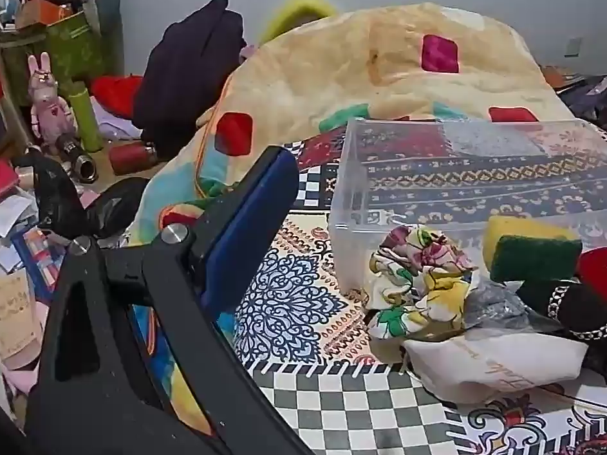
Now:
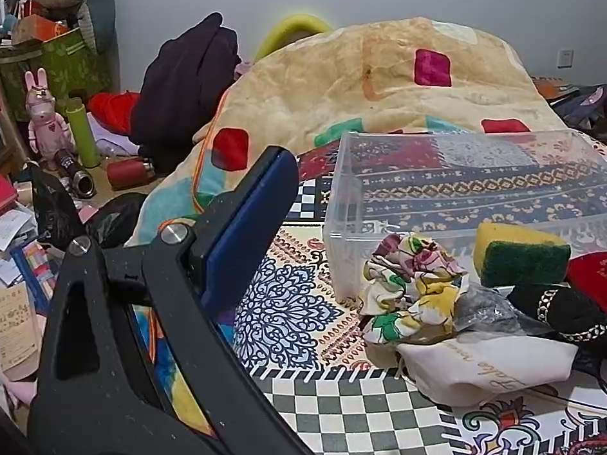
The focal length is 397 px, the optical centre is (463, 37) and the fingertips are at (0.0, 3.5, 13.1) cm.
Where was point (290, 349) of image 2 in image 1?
[292, 342]
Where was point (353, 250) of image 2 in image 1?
[359, 241]
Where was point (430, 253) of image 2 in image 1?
[440, 247]
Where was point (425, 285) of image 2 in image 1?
[434, 280]
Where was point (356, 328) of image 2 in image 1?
[361, 321]
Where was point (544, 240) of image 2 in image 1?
[556, 234]
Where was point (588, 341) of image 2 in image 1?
[598, 339]
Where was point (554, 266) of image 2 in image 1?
[564, 262]
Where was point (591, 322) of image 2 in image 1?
[602, 320]
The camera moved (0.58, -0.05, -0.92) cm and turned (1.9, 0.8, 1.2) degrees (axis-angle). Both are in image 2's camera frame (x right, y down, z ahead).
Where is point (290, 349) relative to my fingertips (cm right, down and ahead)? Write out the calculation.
Match in image 1: (292, 342)
Lens distortion: too large to triangulate
Depth ≈ 19.2 cm
Right of the camera ≈ -12.1 cm
Down from the camera ≈ 21.9 cm
Offset = (right, down, depth) - fingertips = (-12.1, 21.9, 19.2) - (0.0, 3.5, 13.1) = (-12.1, 18.4, 6.1) cm
Is that point where the fingertips would close? no
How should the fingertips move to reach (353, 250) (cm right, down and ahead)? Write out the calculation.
Match in image 1: (359, 241)
Lens distortion: too large to triangulate
Depth ≈ 23.8 cm
Right of the camera ≈ -7.6 cm
Down from the camera ≈ 14.8 cm
Offset = (right, down, depth) - fingertips = (-7.6, 14.8, 23.8) - (0.0, 3.5, 13.1) = (-7.6, 11.3, 10.7) cm
Is that point where the fingertips would close? no
